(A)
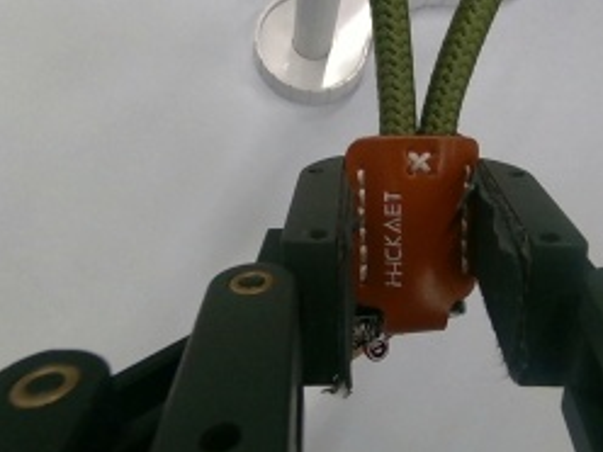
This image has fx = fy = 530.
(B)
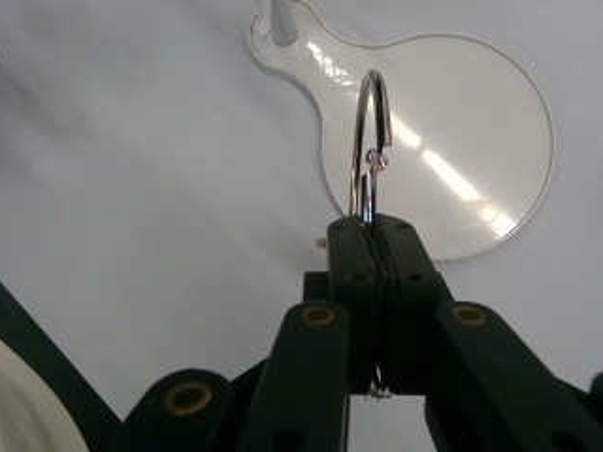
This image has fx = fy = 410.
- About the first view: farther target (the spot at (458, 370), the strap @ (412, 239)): the spot at (458, 370)
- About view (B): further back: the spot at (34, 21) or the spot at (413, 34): the spot at (34, 21)
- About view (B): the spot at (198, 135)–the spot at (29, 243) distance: 0.174 meters
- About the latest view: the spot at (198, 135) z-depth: 0.341 meters
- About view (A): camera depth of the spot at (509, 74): 0.290 meters
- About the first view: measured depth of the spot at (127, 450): 0.066 meters
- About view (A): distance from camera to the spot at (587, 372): 0.069 meters
